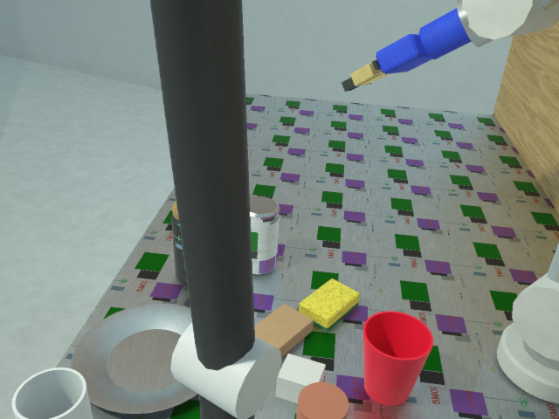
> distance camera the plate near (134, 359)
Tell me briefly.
I'd estimate 72.6cm.
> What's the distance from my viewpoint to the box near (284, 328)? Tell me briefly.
Roughly 76.4cm from the viewpoint.
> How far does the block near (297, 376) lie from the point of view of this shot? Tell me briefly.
Its depth is about 66.9cm.
